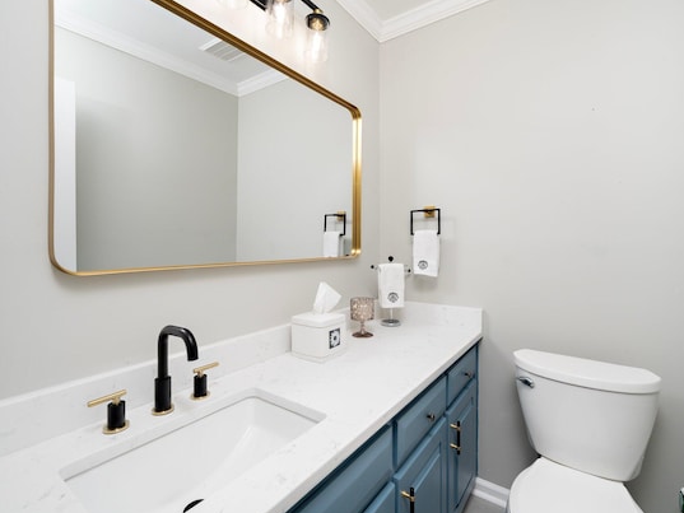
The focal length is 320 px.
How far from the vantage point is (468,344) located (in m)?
1.34

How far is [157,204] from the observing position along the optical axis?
3.04 ft

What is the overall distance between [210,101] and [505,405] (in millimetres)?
1768

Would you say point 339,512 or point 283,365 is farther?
point 283,365

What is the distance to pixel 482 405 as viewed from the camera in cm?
156

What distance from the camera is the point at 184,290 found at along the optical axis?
968mm

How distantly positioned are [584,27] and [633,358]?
4.55ft

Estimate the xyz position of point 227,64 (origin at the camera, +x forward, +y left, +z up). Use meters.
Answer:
(1.08, 0.38, 0.65)

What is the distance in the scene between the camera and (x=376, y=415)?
0.77 m

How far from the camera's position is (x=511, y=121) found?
1.45m

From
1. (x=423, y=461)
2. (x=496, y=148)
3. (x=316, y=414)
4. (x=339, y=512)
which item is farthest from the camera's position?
(x=496, y=148)

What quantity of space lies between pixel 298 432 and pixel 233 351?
1.17ft

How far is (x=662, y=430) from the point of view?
117 cm

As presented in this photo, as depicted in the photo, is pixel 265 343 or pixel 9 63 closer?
pixel 9 63

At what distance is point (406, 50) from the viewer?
175cm

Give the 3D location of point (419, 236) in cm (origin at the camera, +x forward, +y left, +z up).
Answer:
(162, -40, 10)

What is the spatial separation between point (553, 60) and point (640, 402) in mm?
1401

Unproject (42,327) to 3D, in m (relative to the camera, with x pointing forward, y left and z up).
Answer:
(0.72, 0.64, -0.15)

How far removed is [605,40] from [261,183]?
4.99ft

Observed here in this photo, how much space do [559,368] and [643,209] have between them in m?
0.71

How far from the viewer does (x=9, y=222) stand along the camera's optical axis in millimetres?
681

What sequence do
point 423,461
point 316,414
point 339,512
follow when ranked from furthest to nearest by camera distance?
1. point 423,461
2. point 316,414
3. point 339,512

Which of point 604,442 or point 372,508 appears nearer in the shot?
point 372,508
